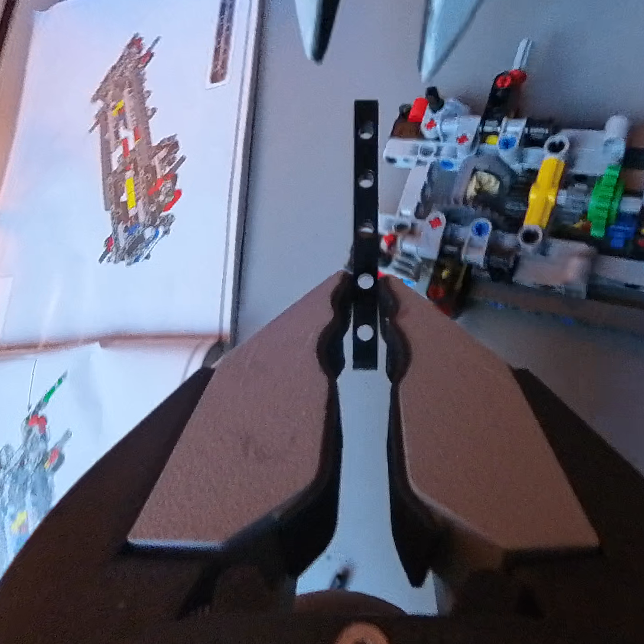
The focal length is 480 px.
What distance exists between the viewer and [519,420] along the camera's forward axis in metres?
0.08

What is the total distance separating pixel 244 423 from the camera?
0.277 feet

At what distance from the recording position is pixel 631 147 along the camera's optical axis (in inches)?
6.02

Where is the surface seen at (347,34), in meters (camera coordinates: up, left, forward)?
(0.143, -0.014, 0.237)

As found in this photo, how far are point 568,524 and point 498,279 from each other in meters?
0.11

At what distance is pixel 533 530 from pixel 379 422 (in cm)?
11.9

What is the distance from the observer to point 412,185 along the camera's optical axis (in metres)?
0.18

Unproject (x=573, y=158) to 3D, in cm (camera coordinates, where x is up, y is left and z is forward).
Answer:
(5.5, -8.6, 15.3)

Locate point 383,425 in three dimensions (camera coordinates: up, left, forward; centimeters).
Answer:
(-3.9, -2.5, 18.0)

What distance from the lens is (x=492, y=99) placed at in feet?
0.54

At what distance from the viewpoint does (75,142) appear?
12.28 inches

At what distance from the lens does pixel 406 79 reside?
0.21 meters

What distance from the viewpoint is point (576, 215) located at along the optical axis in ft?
0.49

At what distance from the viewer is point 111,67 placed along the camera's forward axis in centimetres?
31.7
